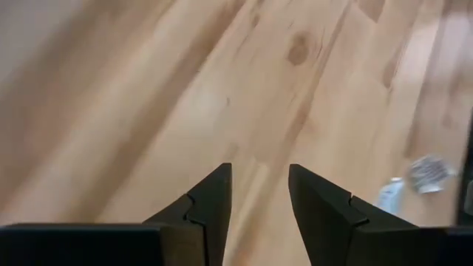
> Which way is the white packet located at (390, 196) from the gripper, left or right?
right
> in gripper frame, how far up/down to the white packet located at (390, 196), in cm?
down by 8.1
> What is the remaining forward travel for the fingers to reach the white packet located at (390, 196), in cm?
10.4
